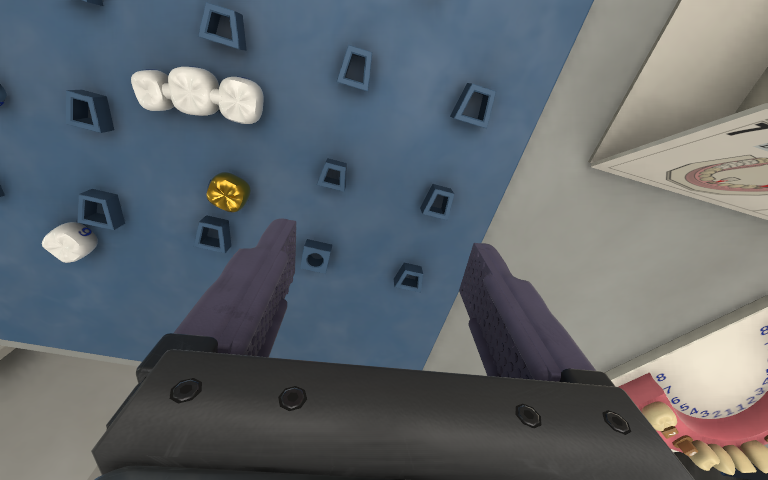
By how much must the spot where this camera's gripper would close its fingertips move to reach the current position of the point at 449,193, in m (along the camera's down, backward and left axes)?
(-0.042, -0.082, -0.048)

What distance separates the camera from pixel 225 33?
19.8 centimetres

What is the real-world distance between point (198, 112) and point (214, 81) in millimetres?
22

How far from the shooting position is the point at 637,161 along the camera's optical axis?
0.221 m

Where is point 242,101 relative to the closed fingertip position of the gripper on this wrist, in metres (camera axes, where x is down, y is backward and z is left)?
(-0.094, -0.047, 0.087)

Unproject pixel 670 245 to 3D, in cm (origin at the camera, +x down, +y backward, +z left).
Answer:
(0.5, -28.6, -25.2)

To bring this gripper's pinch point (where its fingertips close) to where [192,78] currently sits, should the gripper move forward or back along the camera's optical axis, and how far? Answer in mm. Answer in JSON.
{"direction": "forward", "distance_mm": 39}

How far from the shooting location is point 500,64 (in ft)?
0.689

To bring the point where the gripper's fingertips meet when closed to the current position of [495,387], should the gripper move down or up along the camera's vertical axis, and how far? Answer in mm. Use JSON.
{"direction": "down", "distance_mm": 21}

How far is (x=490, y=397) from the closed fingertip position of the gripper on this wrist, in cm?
9.6

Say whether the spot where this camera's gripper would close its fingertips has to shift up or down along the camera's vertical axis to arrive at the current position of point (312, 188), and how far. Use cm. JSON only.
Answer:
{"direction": "up", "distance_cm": 4.7}

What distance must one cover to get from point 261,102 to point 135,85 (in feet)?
0.233

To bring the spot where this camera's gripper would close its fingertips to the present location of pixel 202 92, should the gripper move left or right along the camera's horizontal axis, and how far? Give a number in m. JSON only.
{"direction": "left", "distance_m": 0.109}

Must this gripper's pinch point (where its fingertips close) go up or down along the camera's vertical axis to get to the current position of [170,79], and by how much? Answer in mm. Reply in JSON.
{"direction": "up", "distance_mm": 103}

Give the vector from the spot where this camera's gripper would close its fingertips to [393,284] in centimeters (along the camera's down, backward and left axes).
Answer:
(3.1, -13.2, -0.9)

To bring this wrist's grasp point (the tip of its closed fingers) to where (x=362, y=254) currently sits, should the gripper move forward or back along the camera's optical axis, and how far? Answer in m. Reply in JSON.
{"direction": "forward", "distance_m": 0.118}

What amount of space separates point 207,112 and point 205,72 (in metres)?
0.023

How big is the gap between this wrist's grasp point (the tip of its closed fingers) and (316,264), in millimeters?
123

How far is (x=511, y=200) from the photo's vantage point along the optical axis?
0.262 metres

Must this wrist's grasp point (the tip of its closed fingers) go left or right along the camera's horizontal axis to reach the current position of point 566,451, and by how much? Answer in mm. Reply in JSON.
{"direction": "right", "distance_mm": 32}
